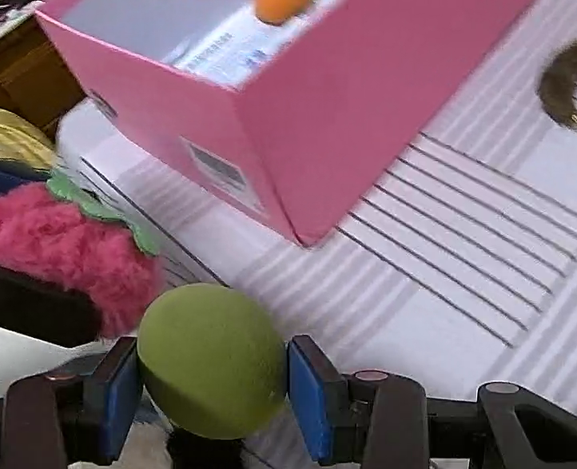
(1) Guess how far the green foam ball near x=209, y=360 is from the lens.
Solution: Roughly 5.1 in.
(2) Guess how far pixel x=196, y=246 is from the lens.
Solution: Roughly 12.6 in.
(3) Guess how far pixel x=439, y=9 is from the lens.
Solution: Roughly 11.3 in.
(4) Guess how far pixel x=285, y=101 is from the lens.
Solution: Roughly 9.4 in.
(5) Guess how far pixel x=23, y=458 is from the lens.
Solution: Roughly 2.7 in.
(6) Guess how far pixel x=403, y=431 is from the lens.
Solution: Roughly 3.3 in.
